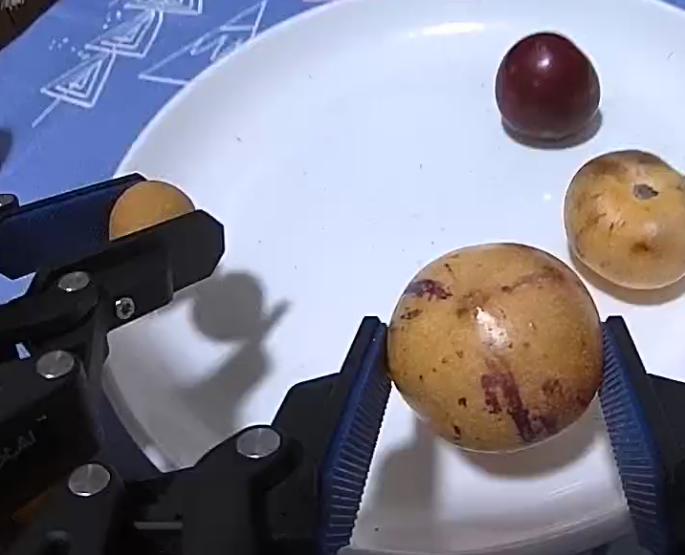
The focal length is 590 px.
Which has more distance from the camera: the spot at (162, 76) or the spot at (671, 490)? -> spot at (162, 76)
Tell me how much more distant the spot at (343, 169) is than the spot at (337, 498). (Unit: inches) Number only. -> 6.0
Distance between the spot at (659, 48) and the spot at (343, 169) please
(Unit: inches) Number only. -> 5.6
Tell me the distance between the camera and the spot at (512, 416). (Unit: inches) Number only. -> 4.0
Kindly provide the distance between the spot at (337, 498) and the spot at (671, 490). (Unit: inches) Number only. -> 1.8
Distance, the spot at (162, 76) to the spot at (166, 526)? (Unit: inches) Number only. -> 12.6
